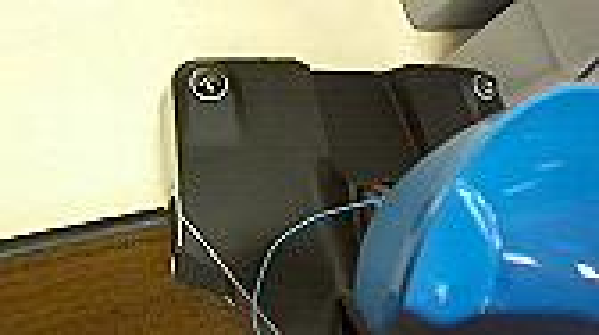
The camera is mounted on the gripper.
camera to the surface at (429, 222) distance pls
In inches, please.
5.4
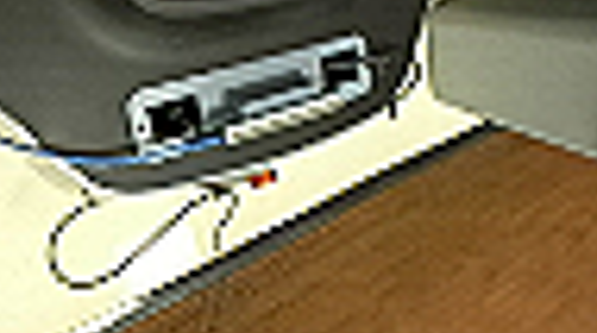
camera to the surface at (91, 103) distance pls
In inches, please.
15.0
